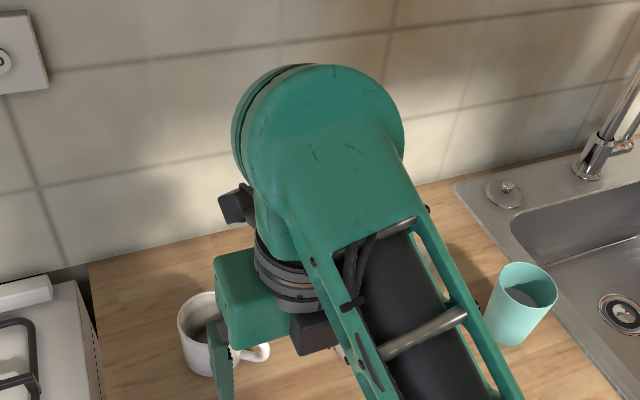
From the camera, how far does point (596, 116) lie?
1015 mm

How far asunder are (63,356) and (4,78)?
0.350 metres

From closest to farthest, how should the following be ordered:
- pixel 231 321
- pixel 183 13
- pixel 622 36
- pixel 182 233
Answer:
pixel 231 321
pixel 183 13
pixel 182 233
pixel 622 36

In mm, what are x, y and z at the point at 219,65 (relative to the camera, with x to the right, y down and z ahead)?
(-117, -157, 638)

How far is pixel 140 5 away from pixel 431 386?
47.6 cm

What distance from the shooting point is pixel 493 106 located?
881mm

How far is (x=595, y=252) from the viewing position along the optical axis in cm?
110.3

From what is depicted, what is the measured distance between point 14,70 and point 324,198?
1.406 ft

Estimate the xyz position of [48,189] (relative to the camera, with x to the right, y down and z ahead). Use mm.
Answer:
(-328, -13, 662)

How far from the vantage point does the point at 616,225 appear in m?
1.082

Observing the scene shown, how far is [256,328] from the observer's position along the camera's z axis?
1.192ft

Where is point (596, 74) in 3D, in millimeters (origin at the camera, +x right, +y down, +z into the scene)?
(469, -213, 929)

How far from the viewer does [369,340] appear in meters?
0.249

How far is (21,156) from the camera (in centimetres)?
61.9

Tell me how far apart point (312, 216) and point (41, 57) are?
16.87 inches

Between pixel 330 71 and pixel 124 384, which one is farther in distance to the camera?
pixel 124 384

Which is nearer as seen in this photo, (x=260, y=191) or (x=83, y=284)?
(x=260, y=191)

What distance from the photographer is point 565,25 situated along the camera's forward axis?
2.684ft

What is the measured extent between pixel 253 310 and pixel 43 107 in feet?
1.283

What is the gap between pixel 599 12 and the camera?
0.828 m

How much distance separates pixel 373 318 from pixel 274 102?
0.114m

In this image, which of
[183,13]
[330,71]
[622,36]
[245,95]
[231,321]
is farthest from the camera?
[622,36]

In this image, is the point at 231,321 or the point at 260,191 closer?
the point at 260,191
